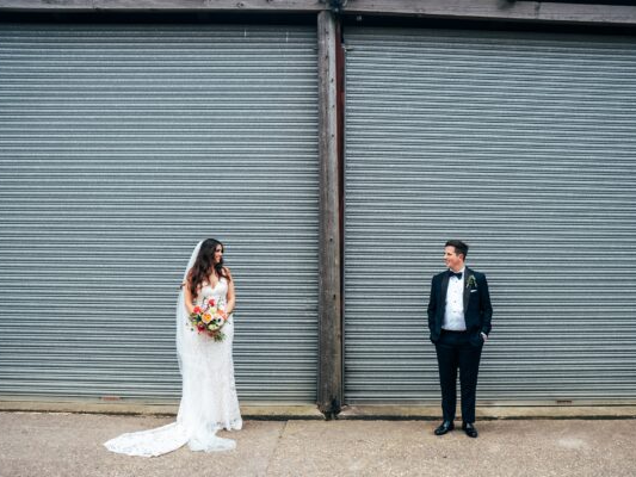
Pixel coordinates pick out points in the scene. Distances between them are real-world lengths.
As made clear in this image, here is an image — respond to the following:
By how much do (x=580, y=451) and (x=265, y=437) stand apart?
10.6 ft

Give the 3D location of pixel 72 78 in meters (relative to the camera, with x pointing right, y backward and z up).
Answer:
(-3.19, -6.25, 2.08)

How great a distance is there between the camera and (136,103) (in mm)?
6214

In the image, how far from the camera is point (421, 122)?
241 inches

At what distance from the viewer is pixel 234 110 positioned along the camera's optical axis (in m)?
6.16

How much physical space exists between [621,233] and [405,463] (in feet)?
13.7

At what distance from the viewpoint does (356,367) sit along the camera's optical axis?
606 cm

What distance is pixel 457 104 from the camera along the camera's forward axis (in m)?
6.15

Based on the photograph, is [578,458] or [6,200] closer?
[578,458]

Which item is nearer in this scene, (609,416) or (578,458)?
(578,458)

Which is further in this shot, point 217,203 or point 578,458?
point 217,203

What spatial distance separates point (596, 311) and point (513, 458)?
260 cm

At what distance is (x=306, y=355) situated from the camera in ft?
19.9

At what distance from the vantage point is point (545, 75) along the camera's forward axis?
621 centimetres

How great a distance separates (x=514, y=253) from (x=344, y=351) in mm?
2520

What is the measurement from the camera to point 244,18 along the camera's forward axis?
6.15 meters

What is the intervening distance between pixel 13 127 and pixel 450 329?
6.01 metres

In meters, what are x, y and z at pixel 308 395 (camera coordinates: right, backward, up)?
(-0.12, -6.06, -1.98)

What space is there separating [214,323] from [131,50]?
3746 millimetres

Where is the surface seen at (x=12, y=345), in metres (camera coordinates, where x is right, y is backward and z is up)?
(-3.97, -6.26, -1.39)

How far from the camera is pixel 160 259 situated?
6.17 m
